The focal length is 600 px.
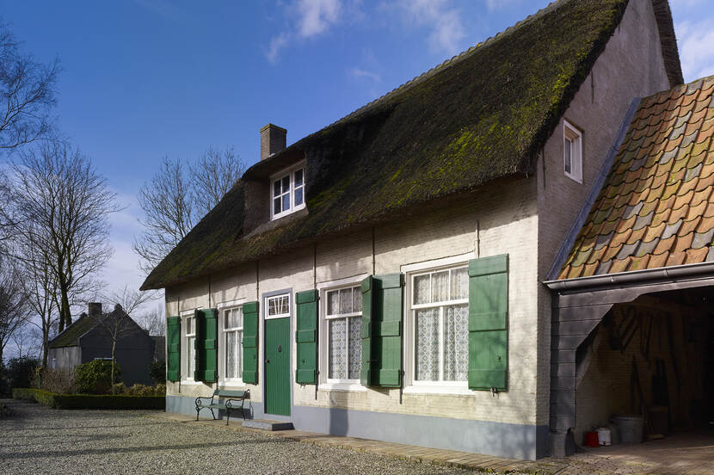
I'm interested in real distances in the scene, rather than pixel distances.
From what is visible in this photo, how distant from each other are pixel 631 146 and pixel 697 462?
14.3 ft

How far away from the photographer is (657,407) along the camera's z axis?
28.6ft

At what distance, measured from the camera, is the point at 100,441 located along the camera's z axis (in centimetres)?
994

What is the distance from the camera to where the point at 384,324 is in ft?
29.2

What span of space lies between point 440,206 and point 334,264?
2572mm

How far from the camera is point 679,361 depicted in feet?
32.0

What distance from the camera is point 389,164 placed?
9.84 metres

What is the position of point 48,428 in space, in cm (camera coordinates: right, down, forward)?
(-623, 385, 1217)

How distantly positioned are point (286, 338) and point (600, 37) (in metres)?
7.25

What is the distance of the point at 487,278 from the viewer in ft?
24.8

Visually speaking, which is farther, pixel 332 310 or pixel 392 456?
pixel 332 310

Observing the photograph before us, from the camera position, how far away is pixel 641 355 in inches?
348

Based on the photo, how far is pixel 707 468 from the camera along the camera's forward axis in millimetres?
6219

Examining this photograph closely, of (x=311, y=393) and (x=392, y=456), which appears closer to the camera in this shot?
(x=392, y=456)

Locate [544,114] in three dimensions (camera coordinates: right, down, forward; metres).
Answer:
(2.25, -1.49, 7.25)

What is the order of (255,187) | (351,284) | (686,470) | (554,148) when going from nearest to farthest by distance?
(686,470) < (554,148) < (351,284) < (255,187)

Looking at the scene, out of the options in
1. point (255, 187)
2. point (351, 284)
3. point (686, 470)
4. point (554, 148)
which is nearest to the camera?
point (686, 470)

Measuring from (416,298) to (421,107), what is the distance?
3.96m

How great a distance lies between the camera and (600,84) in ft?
28.3

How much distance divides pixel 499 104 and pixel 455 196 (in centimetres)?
171

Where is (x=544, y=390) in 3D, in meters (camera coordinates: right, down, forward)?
(2.19, 1.79, 7.06)

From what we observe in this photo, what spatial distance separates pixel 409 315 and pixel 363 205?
1.82 m

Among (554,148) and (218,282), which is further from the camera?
(218,282)
